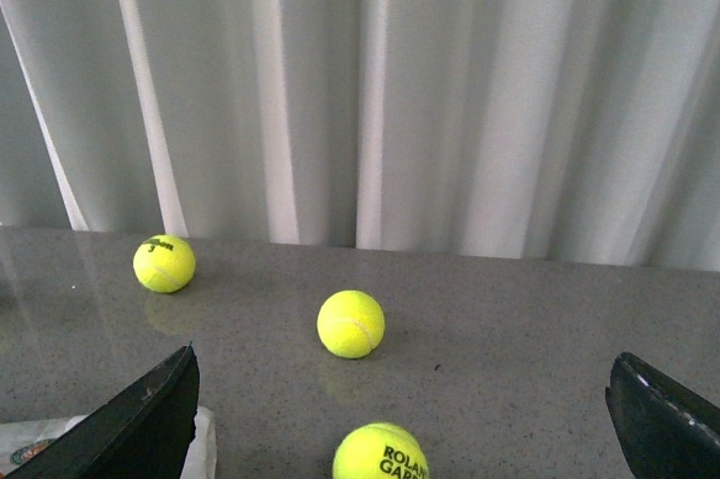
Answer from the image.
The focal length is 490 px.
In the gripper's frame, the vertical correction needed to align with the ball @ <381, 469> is 21 cm down.
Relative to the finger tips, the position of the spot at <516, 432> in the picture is lower.
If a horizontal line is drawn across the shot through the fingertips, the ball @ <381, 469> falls below it.
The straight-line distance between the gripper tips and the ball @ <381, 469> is 25 cm.
